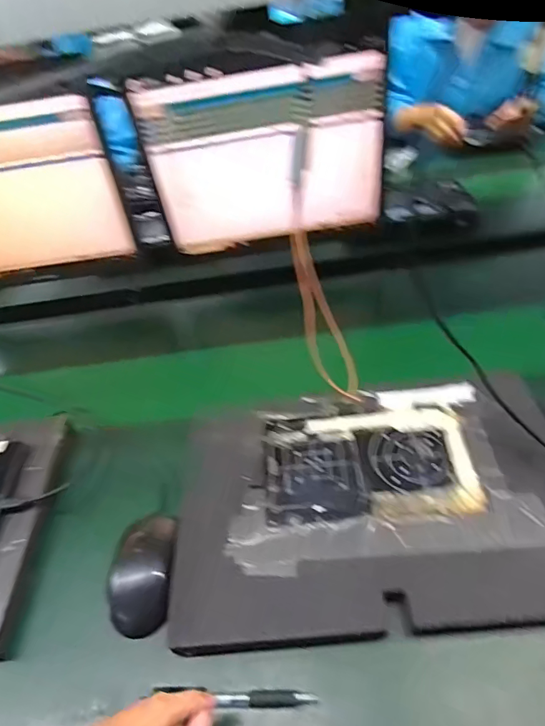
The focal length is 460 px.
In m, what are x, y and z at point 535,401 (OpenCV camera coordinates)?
(0.294, 0.043, 0.512)

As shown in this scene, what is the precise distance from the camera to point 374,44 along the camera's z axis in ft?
1.98

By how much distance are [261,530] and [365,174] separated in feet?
1.80

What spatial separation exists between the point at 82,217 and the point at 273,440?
27.94 inches

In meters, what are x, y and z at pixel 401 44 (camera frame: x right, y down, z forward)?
(0.314, -0.774, 1.115)

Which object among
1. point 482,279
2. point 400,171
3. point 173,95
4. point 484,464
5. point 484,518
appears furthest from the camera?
point 400,171

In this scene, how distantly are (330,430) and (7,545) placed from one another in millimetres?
351

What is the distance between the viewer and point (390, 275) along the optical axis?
0.84 m

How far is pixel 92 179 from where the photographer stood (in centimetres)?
91.2

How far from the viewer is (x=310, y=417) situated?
0.53m

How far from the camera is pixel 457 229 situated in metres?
0.77

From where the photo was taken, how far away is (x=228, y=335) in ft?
2.68

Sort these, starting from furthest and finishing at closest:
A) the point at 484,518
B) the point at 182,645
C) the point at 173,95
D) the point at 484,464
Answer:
1. the point at 173,95
2. the point at 484,464
3. the point at 484,518
4. the point at 182,645

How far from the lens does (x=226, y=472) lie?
0.49 meters

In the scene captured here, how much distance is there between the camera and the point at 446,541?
41.0 centimetres

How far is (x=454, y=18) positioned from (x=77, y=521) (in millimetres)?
1351

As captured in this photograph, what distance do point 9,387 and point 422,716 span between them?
0.64 m

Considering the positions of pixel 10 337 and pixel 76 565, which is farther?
pixel 10 337

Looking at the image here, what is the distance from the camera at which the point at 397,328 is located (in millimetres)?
786

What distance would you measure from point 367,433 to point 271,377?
0.33m

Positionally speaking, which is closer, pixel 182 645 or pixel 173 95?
pixel 182 645

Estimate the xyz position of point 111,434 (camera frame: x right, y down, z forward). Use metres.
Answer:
(-0.192, 0.085, 0.546)

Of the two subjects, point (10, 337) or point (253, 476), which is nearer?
point (253, 476)
